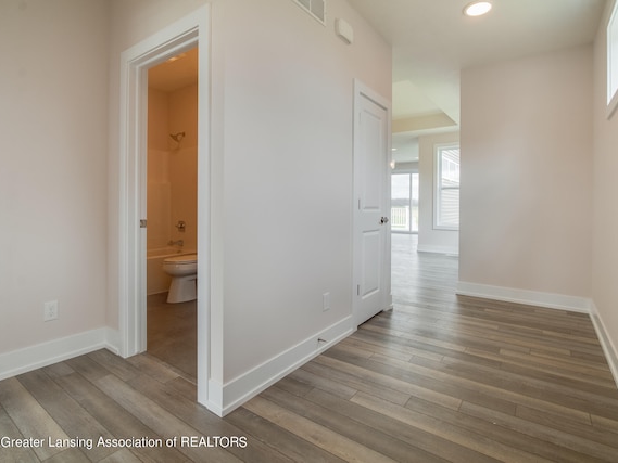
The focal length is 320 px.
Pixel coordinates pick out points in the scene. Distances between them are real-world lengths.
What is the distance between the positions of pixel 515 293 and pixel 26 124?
4.50 m

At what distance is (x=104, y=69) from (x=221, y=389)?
2342 mm

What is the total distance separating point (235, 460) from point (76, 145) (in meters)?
2.20

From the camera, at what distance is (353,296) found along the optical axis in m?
2.68

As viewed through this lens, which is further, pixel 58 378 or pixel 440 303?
pixel 440 303

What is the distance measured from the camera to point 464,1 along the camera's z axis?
2.49 meters

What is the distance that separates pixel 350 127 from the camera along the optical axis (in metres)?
2.57

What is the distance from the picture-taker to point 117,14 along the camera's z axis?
7.58ft

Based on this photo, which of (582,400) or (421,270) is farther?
(421,270)

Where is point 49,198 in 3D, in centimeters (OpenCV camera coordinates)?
(-168, -21, 214)

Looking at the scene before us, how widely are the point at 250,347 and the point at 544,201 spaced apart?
11.1 feet

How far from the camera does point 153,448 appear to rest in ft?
4.47

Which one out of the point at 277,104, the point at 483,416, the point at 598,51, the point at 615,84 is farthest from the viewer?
the point at 598,51

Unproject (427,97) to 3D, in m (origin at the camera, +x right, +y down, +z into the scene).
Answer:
(1.76, -2.00, 4.81)

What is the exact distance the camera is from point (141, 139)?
2.25 meters

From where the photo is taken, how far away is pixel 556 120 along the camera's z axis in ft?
10.8

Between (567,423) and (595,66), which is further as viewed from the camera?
(595,66)

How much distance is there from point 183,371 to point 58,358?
87cm

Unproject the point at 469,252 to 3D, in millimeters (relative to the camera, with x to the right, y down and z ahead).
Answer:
(1910, 246, 3833)

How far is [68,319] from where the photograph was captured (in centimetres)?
224

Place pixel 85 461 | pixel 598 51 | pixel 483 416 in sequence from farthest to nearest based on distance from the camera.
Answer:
pixel 598 51 → pixel 483 416 → pixel 85 461

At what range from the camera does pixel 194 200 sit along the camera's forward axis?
4261 mm

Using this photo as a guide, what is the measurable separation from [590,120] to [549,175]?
1.95 ft
